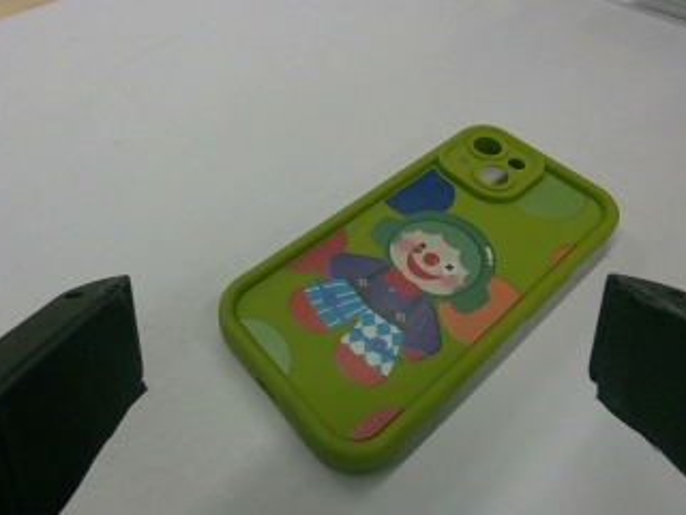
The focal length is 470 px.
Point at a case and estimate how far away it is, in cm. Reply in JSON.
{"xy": [421, 290], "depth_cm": 16.6}
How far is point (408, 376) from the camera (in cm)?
14.7
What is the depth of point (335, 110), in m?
0.239
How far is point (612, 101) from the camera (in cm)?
24.7
